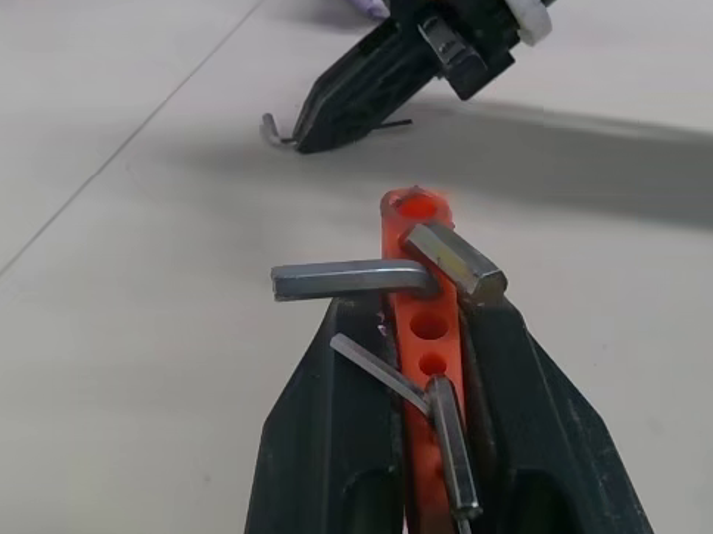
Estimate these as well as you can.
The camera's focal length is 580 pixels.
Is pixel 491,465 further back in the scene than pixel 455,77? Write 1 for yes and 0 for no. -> 0
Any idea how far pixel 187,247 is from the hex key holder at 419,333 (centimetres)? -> 16.7
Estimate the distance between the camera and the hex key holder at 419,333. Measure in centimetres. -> 7.6
